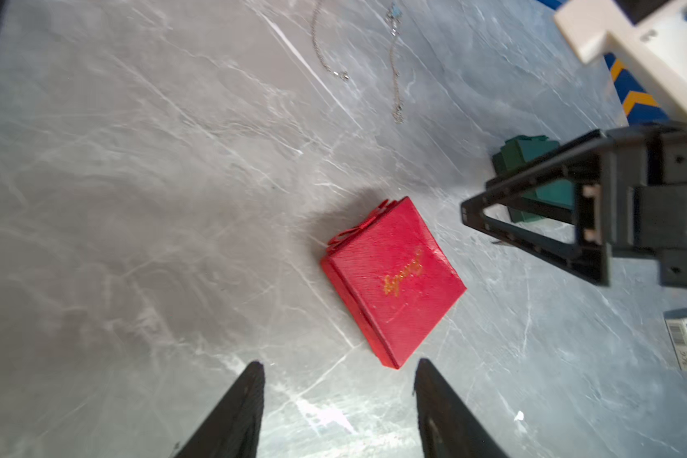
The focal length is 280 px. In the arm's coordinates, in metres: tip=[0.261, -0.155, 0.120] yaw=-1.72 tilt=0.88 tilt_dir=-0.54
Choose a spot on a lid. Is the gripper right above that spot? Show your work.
Lid: at (396, 279)
Where the gripper would land: (275, 345)
Offset right in the image ≈ 0.075 m
Offset up in the image ≈ 0.041 m
Image right, in the arm's axes = (cos(yaw), sin(yaw)) = (cos(-1.72), sin(-1.72)) = (-0.149, -0.989)
Image up, in the arm's axes = (-sin(yaw), cos(yaw)) = (0.989, -0.149)
Move = offset right × image right + offset up × image up = 0.075 × (-0.149, -0.989) + 0.041 × (0.989, -0.149) = (0.029, -0.080) m
Goal = tip + move = (0.261, -0.155) + (0.029, -0.080) = (0.290, -0.235) m
Length of the move = √(0.029² + (-0.080)²) = 0.085 m
Lined up (within 0.02 m)? 0.085 ≥ 0.02, so no
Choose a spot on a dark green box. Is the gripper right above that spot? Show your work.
Dark green box: at (519, 150)
Where the gripper would land: (275, 345)
Offset right in the image ≈ 0.247 m
Offset up in the image ≈ 0.180 m
Image right, in the arm's axes = (cos(yaw), sin(yaw)) = (cos(-1.72), sin(-1.72)) = (-0.149, -0.989)
Image up, in the arm's axes = (-sin(yaw), cos(yaw)) = (0.989, -0.149)
Move = offset right × image right + offset up × image up = 0.247 × (-0.149, -0.989) + 0.180 × (0.989, -0.149) = (0.141, -0.271) m
Goal = tip + move = (0.261, -0.155) + (0.141, -0.271) = (0.402, -0.426) m
Length of the move = √(0.141² + (-0.271)²) = 0.305 m
Lined up (within 0.02 m)? 0.305 ≥ 0.02, so no
